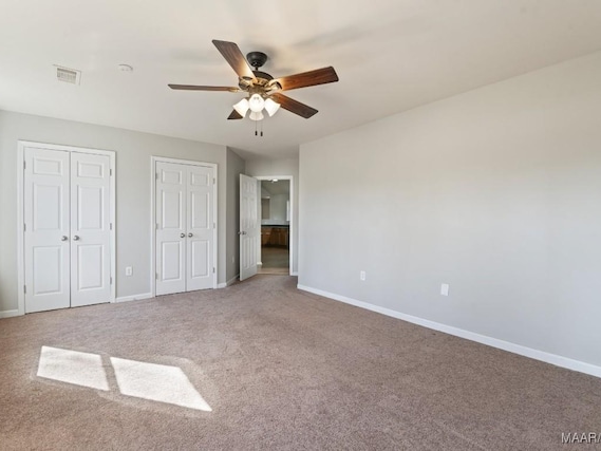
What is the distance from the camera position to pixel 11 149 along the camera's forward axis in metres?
3.58

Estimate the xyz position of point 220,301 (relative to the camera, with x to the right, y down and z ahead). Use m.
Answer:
(-1.15, 1.09, 4.42)

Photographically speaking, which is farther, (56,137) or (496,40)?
(56,137)

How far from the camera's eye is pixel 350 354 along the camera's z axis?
277cm

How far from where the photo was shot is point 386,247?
393 cm

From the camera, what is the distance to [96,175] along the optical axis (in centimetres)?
411

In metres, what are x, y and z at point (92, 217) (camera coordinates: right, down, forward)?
(-2.80, -0.11, 4.10)

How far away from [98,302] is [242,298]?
6.36 feet

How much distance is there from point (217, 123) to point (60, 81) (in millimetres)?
1652

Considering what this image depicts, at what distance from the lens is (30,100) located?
3254mm

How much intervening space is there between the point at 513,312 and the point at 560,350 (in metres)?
0.40

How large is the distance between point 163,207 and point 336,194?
8.60 ft

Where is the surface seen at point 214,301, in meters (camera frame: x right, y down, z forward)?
(-1.23, 1.09, 4.42)

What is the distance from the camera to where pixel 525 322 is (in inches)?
110

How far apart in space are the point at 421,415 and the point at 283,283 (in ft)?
12.7

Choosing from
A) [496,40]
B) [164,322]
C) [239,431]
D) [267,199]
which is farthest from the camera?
[267,199]

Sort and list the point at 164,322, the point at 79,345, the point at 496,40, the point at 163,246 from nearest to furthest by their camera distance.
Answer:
1. the point at 496,40
2. the point at 79,345
3. the point at 164,322
4. the point at 163,246

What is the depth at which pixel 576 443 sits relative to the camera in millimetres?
1740

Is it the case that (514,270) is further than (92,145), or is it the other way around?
(92,145)

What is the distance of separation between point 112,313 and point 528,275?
14.7ft

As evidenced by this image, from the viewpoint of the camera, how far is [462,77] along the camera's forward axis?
2.81 m

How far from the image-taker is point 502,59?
2501 mm

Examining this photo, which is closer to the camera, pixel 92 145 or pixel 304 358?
pixel 304 358
